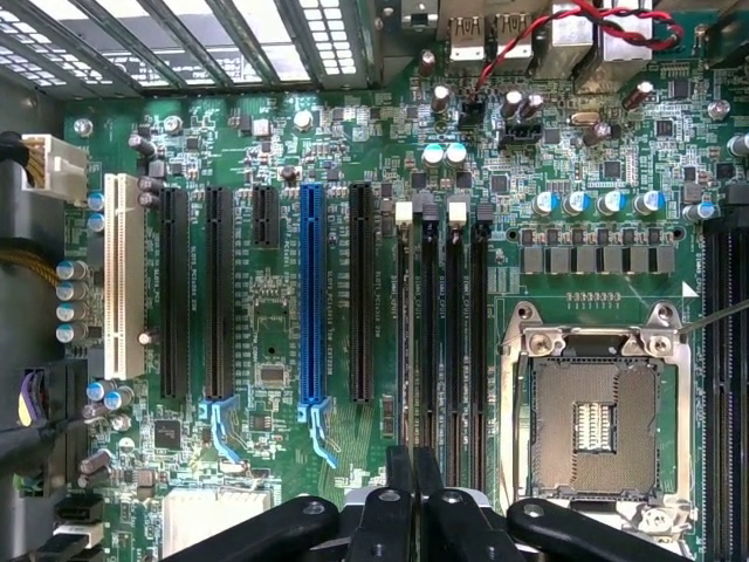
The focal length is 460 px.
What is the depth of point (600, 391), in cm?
18.8
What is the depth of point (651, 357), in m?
0.18
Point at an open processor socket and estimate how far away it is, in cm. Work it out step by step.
Pixel: (591, 423)
Edges: (500, 428), (691, 427)
Size in the image = √((691 − 500)² + (428 − 427)²) = 191 px
Actual size ≈ 7.7 cm
Distance = focal length × actual size ÷ size in the image = 460 × 7.7 ÷ 191 = 18.5 cm
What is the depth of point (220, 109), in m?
0.20
